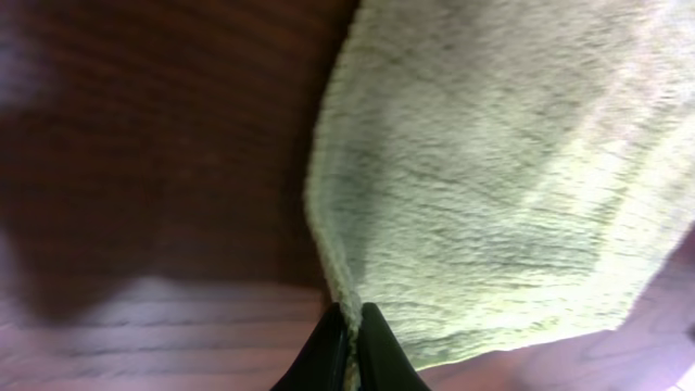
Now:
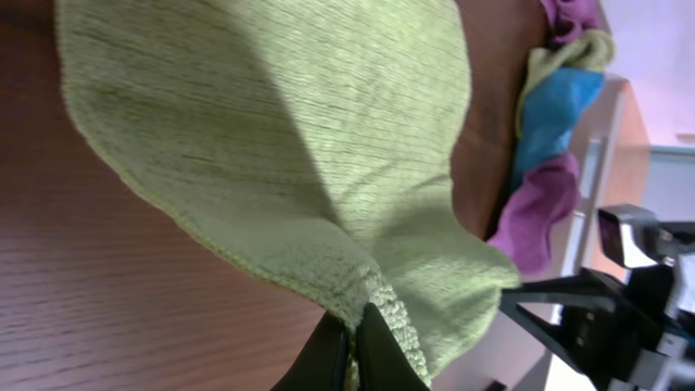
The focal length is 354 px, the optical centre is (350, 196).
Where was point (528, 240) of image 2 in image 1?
out of view
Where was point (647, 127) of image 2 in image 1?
out of view
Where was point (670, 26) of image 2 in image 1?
out of view
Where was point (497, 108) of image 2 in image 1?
out of view
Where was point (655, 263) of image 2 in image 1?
out of view
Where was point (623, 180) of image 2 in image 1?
out of view
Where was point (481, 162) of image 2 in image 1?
out of view
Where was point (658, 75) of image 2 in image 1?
out of view
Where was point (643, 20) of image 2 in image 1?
out of view
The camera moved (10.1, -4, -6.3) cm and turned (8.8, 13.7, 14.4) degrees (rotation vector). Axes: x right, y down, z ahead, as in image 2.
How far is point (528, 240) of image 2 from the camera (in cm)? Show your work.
In image 1: out of view, so can't triangulate
Depth ≈ 48.8 cm
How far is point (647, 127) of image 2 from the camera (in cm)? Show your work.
In image 1: out of view, so can't triangulate
Depth ≈ 143.0 cm
